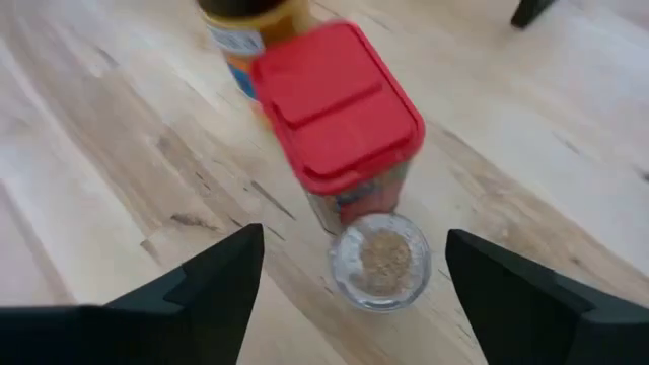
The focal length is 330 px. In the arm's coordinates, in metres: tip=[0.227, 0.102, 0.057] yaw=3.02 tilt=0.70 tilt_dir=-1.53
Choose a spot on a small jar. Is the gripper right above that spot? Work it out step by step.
Small jar: pixel (382, 261)
Going straight down, the gripper lands at: (358, 246)
Offset right in the picture ≈ 0.009 m
Offset up in the picture ≈ -0.005 m
Picture right, in the arm's axes = (cos(yaw), sin(yaw)) = (cos(3.02), sin(3.02)) = (-0.993, 0.121)
Picture up, in the arm's axes = (-sin(yaw), cos(yaw)) = (-0.121, -0.993)
Move = offset right × picture right + offset up × picture up = 0.009 × (-0.993, 0.121) + (-0.005) × (-0.121, -0.993) = (-0.008, 0.006) m
New position = tip + move = (0.227, 0.102) + (-0.008, 0.006) = (0.219, 0.108) m
Distance to move = √((-0.008)² + 0.006²) = 0.010 m
Lined up (within 0.02 m)? 0.010 < 0.02, so yes
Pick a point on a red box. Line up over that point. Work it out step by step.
Red box: pixel (340, 110)
Going straight down, the gripper lands at: (358, 246)
Offset right in the picture ≈ -0.004 m
Offset up in the picture ≈ 0.044 m
Picture right, in the arm's axes = (cos(yaw), sin(yaw)) = (cos(3.02), sin(3.02)) = (-0.993, 0.121)
Picture up, in the arm's axes = (-sin(yaw), cos(yaw)) = (-0.121, -0.993)
Move = offset right × picture right + offset up × picture up = -0.004 × (-0.993, 0.121) + 0.044 × (-0.121, -0.993) = (-0.001, -0.044) m
New position = tip + move = (0.227, 0.102) + (-0.001, -0.044) = (0.226, 0.058) m
Distance to move = √((-0.001)² + (-0.044)²) = 0.044 m
Lined up before moving (within 0.02 m)? 0.044 ≥ 0.02, so no
